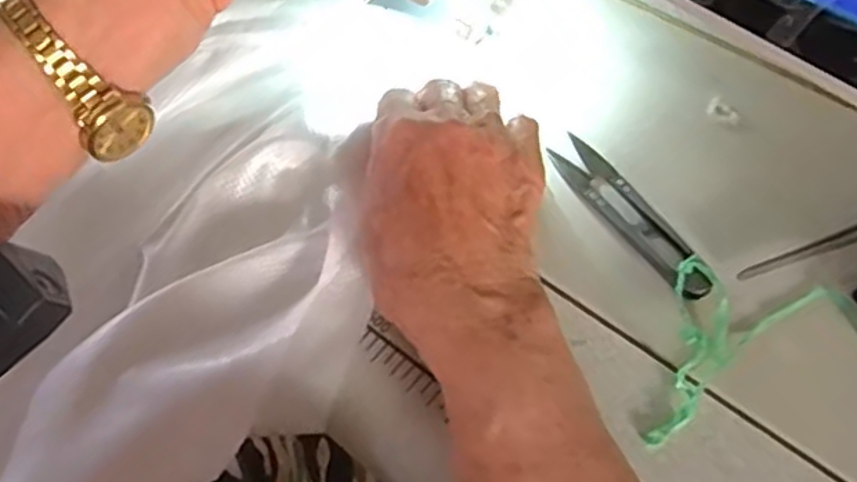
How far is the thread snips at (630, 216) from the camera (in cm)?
36.4
